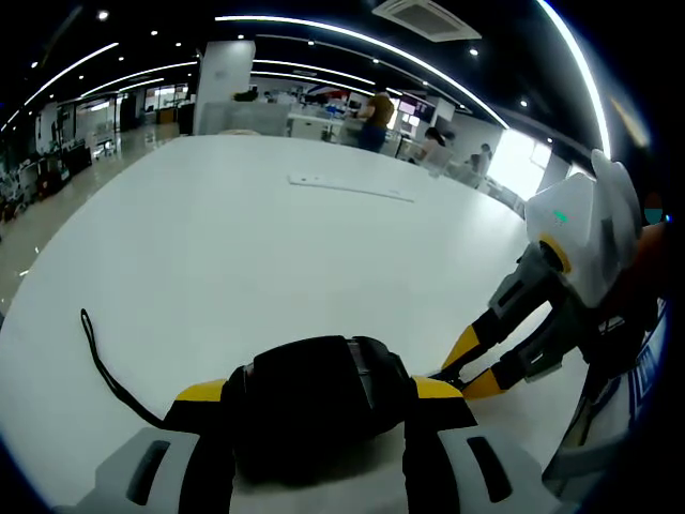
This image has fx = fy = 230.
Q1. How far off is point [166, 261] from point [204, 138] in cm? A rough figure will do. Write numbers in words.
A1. seventy-six centimetres

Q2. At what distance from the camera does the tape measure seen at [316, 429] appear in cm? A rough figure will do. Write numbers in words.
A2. seven centimetres

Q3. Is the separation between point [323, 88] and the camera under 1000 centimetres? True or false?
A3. true

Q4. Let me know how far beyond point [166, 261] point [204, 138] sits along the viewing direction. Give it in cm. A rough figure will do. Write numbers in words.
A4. forty-eight centimetres

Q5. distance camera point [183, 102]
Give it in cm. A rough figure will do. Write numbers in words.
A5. three hundred thirty-eight centimetres

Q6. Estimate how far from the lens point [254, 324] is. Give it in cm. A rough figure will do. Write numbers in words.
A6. seventeen centimetres

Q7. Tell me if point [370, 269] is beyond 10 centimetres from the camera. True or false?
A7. true

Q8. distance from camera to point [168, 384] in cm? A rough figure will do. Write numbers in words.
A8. eleven centimetres

